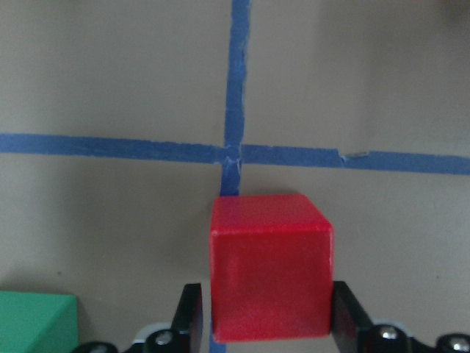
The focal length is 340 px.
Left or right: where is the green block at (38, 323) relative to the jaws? left
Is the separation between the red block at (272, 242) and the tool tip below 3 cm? no
